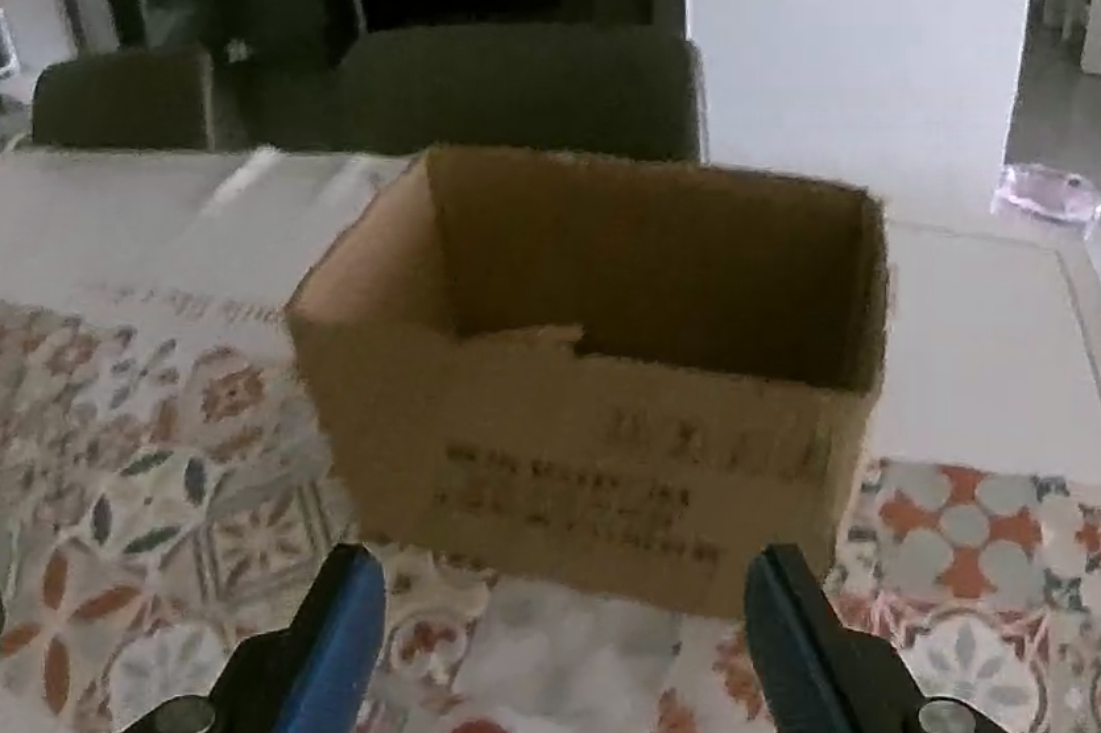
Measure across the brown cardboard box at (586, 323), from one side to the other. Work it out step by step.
Physical span ≈ 19.9 cm
Edge pixels: (554, 576), (607, 160)
Span in the image = √((607 − 554)² + (576 − 160)²) = 419 px
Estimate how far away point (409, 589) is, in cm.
38.3
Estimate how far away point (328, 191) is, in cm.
72.4
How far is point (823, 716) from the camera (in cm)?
8.3
